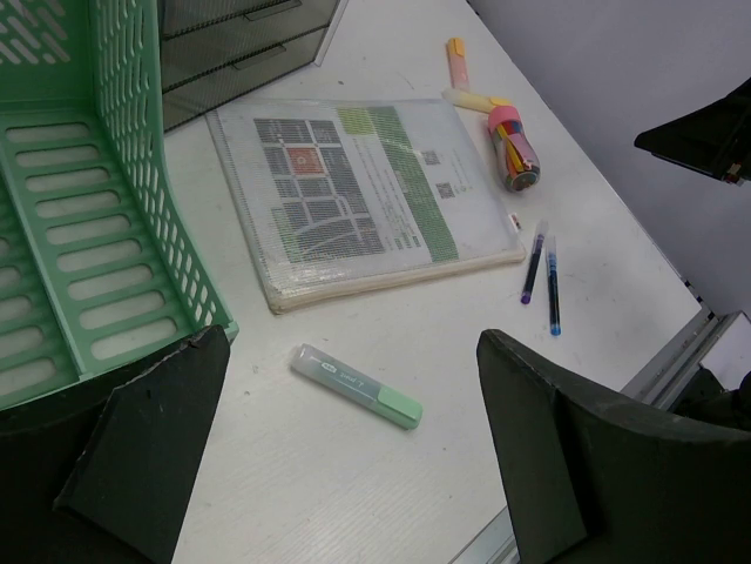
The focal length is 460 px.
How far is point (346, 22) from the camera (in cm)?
62.0
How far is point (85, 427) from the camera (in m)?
0.077
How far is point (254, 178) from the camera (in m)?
0.434
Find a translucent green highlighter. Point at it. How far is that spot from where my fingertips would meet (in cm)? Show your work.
Where the fingertips would meet: pixel (350, 338), depth: about 14.9 cm
Translucent green highlighter: pixel (311, 363), depth: about 37.3 cm
Forward = object depth - fingertip depth = 37.3 - 14.9 = 22.4 cm
Right of the fingertips: about -3.9 cm
Down from the fingertips: about 4.5 cm
Total distance = sqrt(forward^2 + right^2 + down^2) = sqrt(22.4^2 + (-3.9)^2 + 4.5^2) = 23.2 cm
